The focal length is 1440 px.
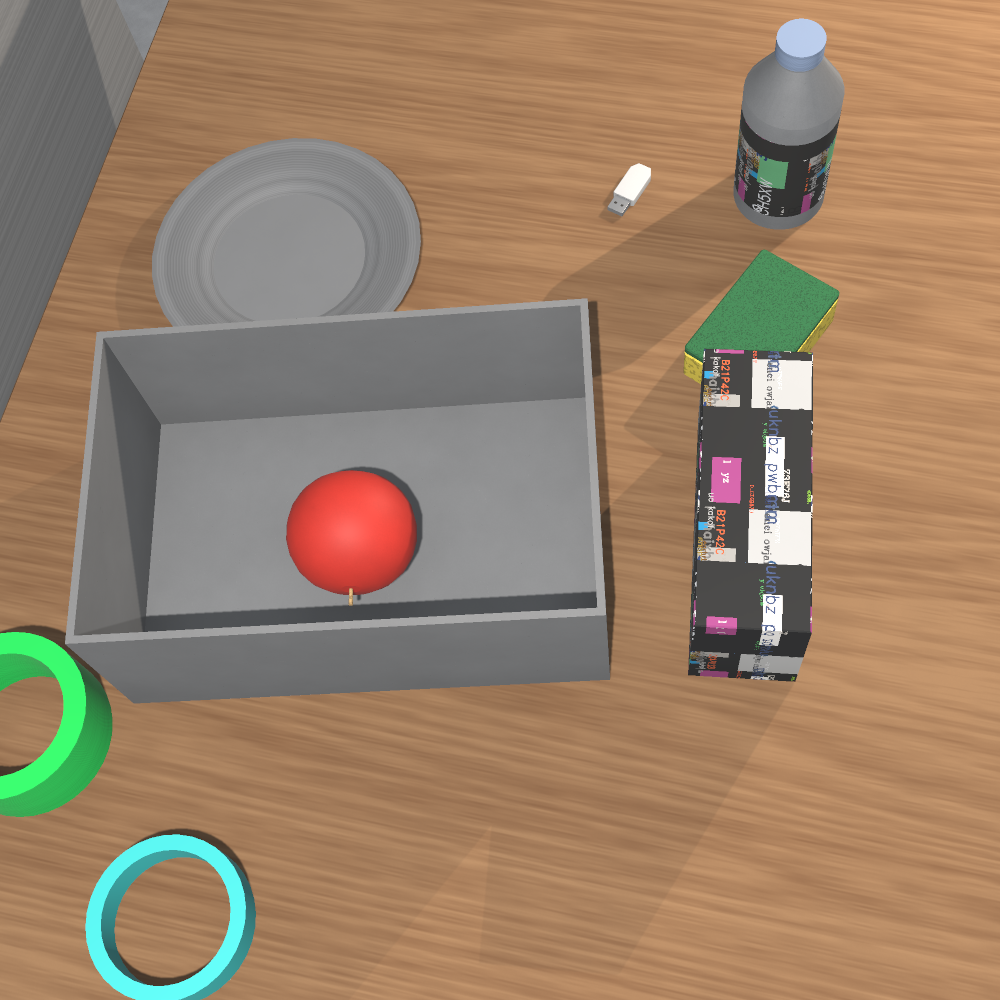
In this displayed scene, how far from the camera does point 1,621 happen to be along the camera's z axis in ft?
3.089

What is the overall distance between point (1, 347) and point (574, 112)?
2.021ft

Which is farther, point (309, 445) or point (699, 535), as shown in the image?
point (309, 445)

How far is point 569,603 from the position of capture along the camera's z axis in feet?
2.982

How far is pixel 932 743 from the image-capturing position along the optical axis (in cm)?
85.7

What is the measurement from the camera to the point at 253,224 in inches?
41.21

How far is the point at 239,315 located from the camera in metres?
1.015

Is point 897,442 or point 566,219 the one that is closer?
point 897,442

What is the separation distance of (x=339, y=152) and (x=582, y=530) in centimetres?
34.5

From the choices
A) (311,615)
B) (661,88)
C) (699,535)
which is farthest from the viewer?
(661,88)

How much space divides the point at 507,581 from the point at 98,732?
268mm

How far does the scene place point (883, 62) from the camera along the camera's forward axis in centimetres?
106.1

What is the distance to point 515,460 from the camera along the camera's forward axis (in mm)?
953

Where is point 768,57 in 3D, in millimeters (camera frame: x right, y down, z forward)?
(169, -279, 911)

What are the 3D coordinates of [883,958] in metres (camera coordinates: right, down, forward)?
(0.215, 0.257, 0.811)

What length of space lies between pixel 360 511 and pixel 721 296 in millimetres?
307

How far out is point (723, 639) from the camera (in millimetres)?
817

